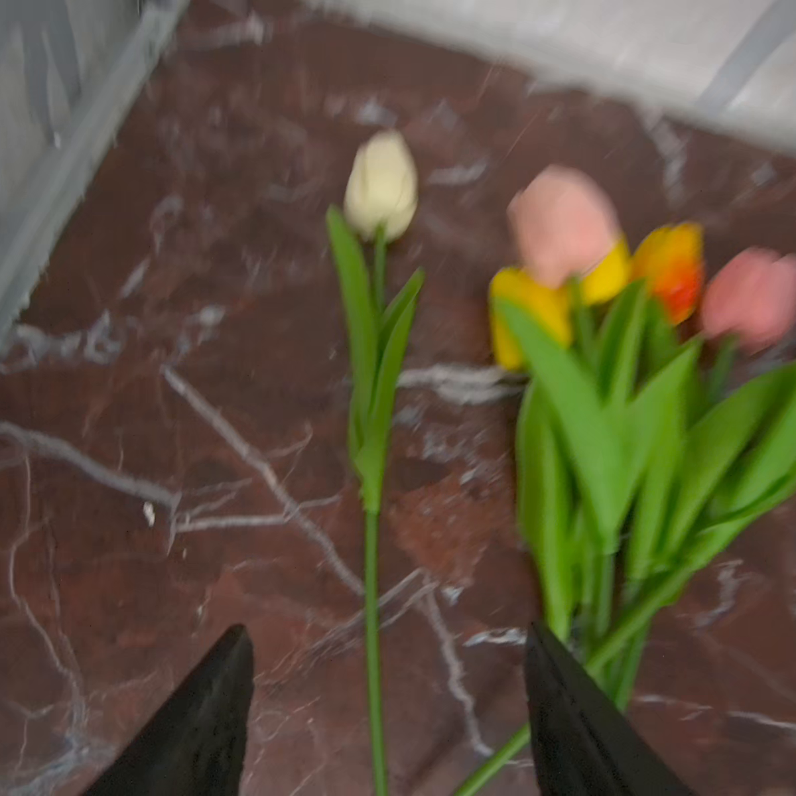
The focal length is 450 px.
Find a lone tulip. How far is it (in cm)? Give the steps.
Pixel: (382, 186)
Opposite edges: (370, 240), (398, 132)
Size in the image = √((398 − 370)² + (240 − 132)²) = 112 px
True size ≈ 5.2 cm
Depth = focal length × true size ÷ size in the image = 450 × 5.2 ÷ 112 = 20.9 cm
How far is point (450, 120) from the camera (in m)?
0.257
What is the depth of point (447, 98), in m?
0.261
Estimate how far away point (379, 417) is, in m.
0.200
